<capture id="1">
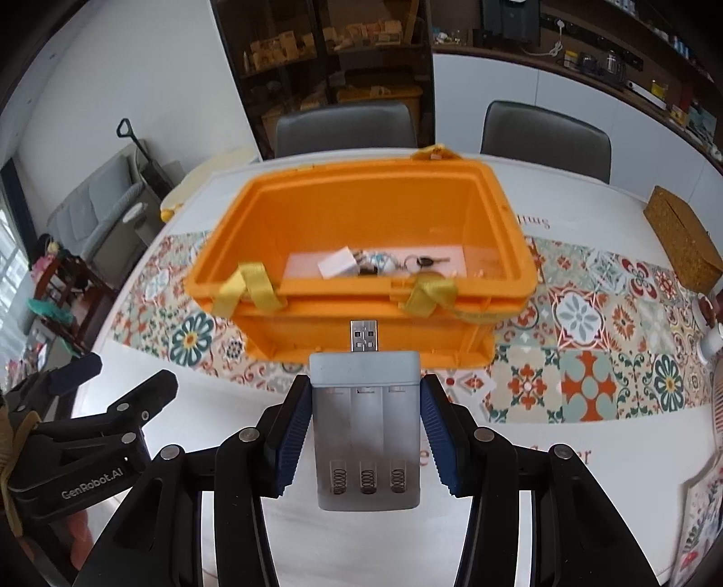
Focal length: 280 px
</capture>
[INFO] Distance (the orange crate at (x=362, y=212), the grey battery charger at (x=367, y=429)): 0.285 m
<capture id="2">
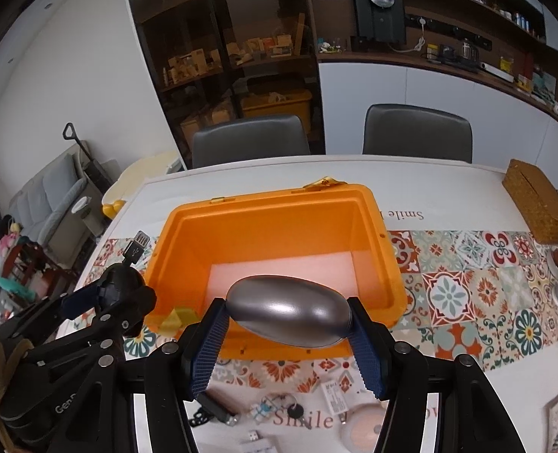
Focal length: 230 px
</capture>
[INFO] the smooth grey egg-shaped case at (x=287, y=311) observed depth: 0.088 m
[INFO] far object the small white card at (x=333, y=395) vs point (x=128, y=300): The small white card at (x=333, y=395)
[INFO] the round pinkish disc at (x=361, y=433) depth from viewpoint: 0.180 m
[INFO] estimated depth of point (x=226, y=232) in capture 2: 0.358 m
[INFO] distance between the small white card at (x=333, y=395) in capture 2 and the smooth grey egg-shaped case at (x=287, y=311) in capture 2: 0.222 m
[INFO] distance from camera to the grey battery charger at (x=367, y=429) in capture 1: 0.111 m
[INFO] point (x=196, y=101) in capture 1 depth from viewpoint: 1.120 m
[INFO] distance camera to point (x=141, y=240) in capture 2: 0.166 m
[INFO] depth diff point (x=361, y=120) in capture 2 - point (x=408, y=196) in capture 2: 0.474 m
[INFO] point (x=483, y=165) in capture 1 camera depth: 0.264 m
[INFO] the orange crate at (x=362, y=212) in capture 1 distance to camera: 0.336 m
